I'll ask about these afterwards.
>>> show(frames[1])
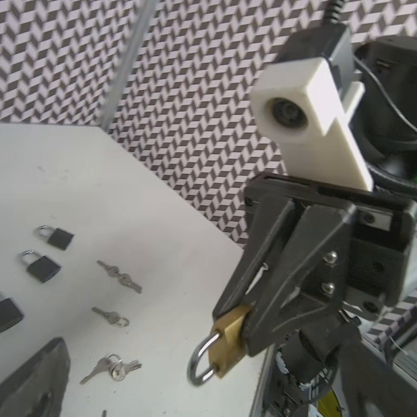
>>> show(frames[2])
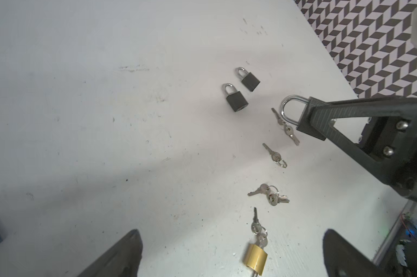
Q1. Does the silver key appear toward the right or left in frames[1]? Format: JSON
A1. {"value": "left"}

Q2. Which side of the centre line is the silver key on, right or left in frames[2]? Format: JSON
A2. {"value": "right"}

